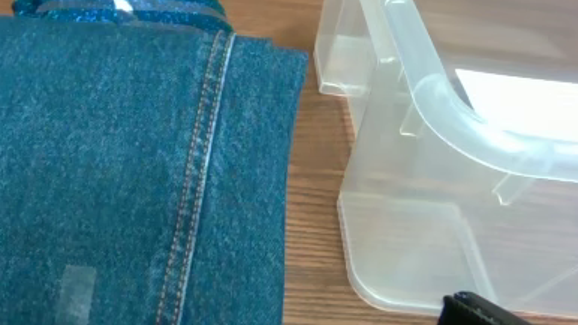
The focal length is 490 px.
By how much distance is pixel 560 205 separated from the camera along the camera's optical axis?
0.629 ft

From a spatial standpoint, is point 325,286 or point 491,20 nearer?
point 325,286

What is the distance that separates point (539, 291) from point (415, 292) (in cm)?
5.8

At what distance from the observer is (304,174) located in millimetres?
313

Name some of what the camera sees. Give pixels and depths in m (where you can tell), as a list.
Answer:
- container [544, 155]: 0.158 m
- folded jeans [3, 196]

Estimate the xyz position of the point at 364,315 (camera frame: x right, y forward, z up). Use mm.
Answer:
(37, 258, -77)

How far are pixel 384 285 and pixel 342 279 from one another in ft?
0.079

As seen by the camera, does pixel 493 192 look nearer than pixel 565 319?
Yes

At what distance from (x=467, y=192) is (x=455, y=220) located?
0.070 feet

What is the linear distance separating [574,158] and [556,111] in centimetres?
29.2

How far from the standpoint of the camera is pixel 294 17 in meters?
0.444

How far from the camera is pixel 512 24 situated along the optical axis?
0.418 m

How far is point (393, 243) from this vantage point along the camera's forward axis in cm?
23.5

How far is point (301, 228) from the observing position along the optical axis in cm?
28.5

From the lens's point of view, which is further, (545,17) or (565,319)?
(545,17)

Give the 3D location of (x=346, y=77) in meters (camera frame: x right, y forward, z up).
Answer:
(0.041, 0.362, 0.062)

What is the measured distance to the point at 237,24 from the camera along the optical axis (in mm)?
418

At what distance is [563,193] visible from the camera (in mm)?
186
